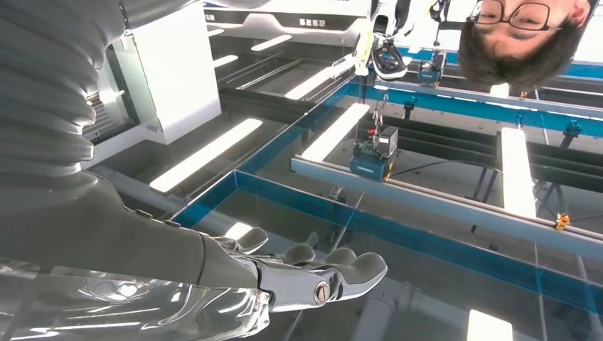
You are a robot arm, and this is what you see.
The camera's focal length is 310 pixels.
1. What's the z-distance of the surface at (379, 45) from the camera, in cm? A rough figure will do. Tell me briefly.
The surface at (379, 45) sits 189 cm from the camera.
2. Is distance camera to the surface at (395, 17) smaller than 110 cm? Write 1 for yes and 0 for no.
0
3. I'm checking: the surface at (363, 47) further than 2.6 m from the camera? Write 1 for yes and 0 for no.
0
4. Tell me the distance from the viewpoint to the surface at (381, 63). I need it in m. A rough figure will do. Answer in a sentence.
The surface at (381, 63) lies at roughly 1.98 m from the camera.
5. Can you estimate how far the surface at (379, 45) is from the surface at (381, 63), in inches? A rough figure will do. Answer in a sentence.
The distance from the surface at (381, 63) to the surface at (379, 45) is 5 in.
